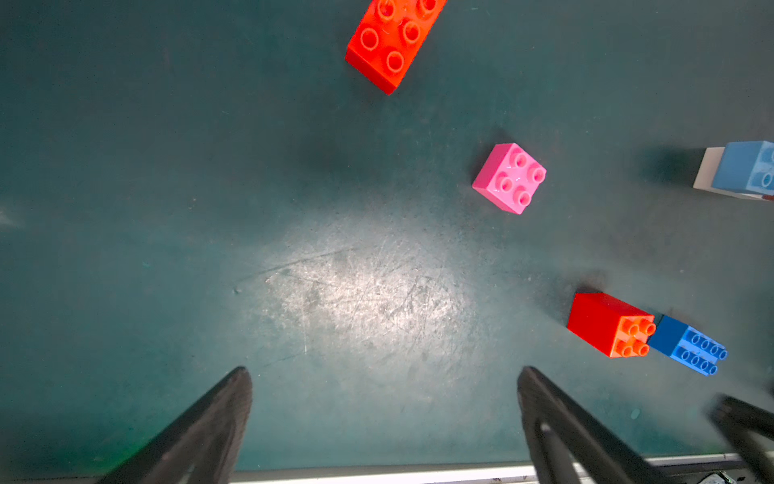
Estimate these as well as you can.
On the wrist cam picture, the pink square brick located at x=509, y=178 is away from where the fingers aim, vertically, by 0.043 m up.
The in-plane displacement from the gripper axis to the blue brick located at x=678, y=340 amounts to 0.255 m right and 0.093 m down.
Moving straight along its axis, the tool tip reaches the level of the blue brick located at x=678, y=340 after 0.108 m.
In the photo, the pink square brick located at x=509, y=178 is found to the right of the gripper.
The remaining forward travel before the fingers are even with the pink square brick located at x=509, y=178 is 0.100 m.
